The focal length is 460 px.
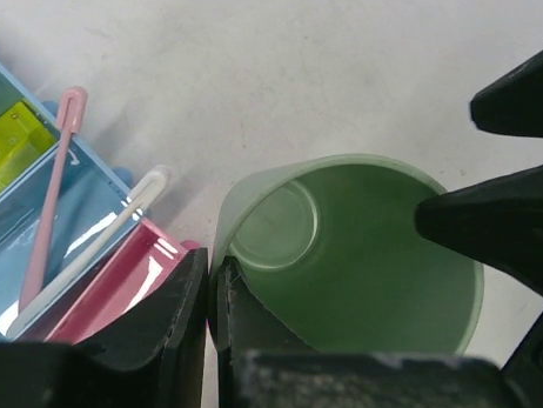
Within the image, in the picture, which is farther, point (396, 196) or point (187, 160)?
point (187, 160)

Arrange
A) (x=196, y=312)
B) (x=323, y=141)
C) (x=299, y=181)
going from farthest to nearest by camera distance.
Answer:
(x=323, y=141)
(x=299, y=181)
(x=196, y=312)

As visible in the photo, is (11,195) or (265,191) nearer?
(265,191)

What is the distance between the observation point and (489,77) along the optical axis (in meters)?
0.453

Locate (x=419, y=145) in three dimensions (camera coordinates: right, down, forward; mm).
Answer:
(131, -53, 427)

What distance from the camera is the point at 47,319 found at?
29.0 cm

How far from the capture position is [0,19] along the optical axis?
14.75 inches

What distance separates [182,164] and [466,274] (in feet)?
0.893

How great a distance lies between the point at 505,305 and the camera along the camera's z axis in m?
0.417

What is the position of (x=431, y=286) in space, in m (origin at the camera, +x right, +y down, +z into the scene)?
(0.056, 0.029, 0.167)

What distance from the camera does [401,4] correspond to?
0.449 m

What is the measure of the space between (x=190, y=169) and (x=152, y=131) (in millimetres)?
47

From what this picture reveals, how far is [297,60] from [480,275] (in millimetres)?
310

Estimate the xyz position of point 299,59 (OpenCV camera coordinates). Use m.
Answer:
(0.024, -0.130, 0.420)

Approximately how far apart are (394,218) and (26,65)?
0.342 metres

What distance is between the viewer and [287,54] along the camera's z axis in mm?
419

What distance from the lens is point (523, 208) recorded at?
0.367 feet

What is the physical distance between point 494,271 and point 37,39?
44.5 centimetres

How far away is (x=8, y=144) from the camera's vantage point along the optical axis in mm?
340

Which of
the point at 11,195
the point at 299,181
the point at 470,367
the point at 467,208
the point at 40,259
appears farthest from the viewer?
the point at 40,259

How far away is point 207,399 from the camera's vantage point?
0.146 feet

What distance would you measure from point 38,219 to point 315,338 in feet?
0.844

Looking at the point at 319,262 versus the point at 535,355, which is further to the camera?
the point at 535,355
